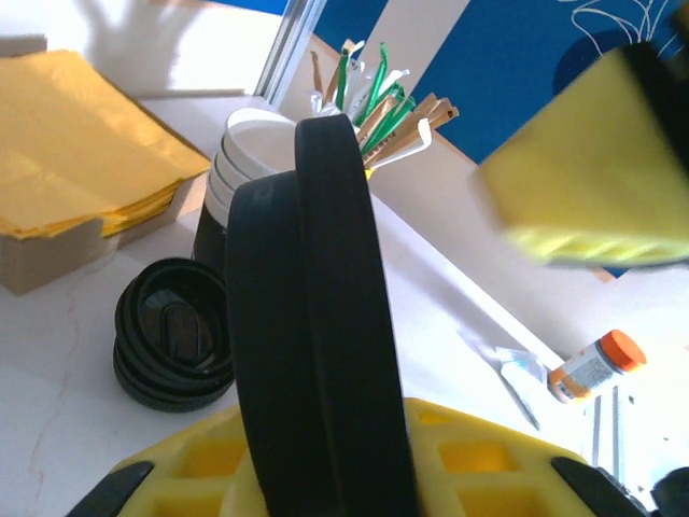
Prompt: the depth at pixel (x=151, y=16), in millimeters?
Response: 527mm

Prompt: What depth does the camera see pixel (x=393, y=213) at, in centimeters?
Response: 68.8cm

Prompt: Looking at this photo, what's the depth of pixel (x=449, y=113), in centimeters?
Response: 43.6cm

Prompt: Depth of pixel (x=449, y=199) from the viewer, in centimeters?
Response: 69.7cm

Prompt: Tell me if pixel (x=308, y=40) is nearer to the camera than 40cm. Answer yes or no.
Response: No

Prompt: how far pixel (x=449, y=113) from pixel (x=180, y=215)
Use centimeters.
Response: 30.0cm

